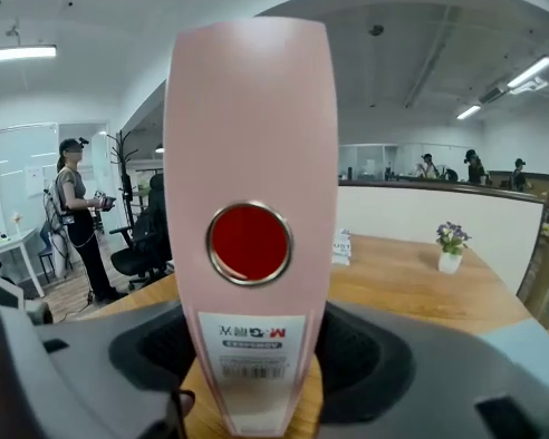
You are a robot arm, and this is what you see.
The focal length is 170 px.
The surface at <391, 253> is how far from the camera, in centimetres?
Along the camera's viewing axis, the surface at <391, 253> is 55.3 cm out.

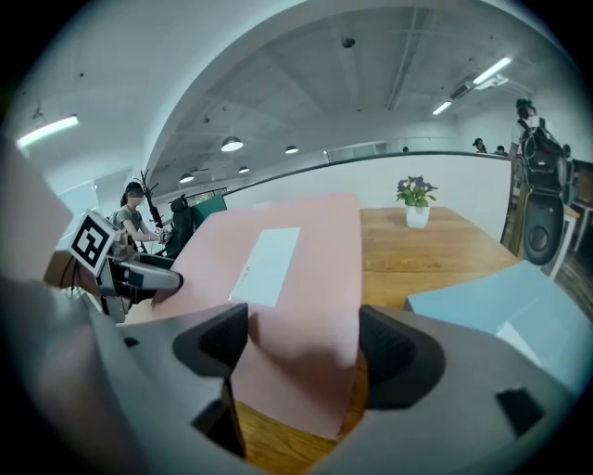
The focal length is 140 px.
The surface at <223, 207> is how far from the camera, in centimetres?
Along the camera's viewing axis, the surface at <223, 207> is 102.6 cm out.

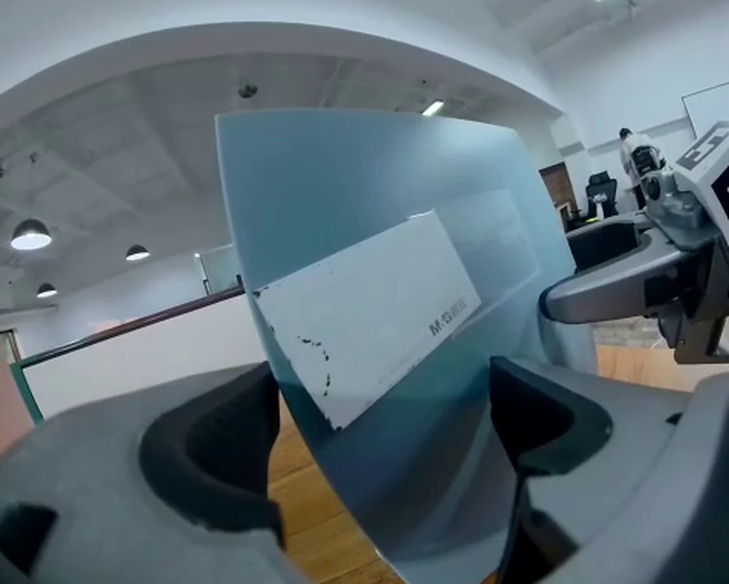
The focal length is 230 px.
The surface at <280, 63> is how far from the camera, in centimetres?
Along the camera's viewing axis, the surface at <280, 63> is 189.8 cm out.

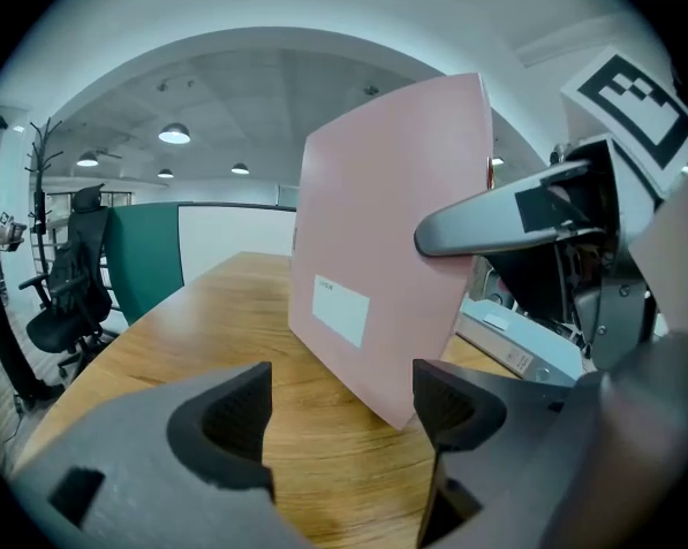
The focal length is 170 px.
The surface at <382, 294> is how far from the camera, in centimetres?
Along the camera's viewing axis, the surface at <382, 294> is 14.0 cm out.

